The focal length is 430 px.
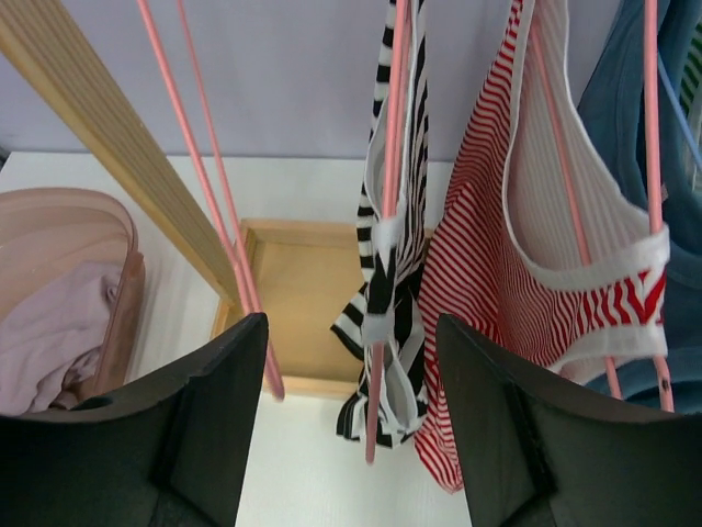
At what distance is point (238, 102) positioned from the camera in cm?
63.7

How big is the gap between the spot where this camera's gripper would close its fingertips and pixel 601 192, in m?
0.159

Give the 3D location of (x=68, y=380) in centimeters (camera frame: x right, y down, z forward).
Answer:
(-37.3, 14.6, 55.3)

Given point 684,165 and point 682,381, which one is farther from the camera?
point 684,165

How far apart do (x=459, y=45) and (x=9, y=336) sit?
27.36 inches

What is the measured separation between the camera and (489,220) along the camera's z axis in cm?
46.5

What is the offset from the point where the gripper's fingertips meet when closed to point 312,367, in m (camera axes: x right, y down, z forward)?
(-0.056, 0.114, 0.429)

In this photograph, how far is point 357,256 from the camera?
64.6 cm

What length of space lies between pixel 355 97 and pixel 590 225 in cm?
45.3

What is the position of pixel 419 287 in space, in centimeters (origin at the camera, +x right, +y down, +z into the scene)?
(7.9, 2.3, 53.0)

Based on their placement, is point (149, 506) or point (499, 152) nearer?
point (149, 506)

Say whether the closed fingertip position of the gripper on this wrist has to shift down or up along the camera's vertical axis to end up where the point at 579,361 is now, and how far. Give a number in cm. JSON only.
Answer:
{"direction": "down", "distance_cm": 3.4}

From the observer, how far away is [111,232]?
2.101 feet

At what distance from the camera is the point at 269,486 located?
52.3cm

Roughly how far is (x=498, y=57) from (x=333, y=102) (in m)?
0.322

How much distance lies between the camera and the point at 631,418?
61mm

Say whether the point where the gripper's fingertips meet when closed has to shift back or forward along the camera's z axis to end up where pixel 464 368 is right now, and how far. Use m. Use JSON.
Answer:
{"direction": "back", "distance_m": 0.036}

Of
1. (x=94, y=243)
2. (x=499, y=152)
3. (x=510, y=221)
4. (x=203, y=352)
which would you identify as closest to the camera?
(x=203, y=352)

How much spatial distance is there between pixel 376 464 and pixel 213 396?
48.4 centimetres

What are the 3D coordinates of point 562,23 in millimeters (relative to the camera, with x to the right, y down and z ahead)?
(130, -153, 266)

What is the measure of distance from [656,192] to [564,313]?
0.108 metres

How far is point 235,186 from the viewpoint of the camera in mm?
727

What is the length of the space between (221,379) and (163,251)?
642mm

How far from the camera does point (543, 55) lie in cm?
29.1

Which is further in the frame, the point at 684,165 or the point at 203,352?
the point at 684,165

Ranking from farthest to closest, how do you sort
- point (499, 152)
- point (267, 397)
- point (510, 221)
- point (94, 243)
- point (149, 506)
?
1. point (94, 243)
2. point (267, 397)
3. point (499, 152)
4. point (510, 221)
5. point (149, 506)

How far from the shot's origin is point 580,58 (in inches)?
20.37
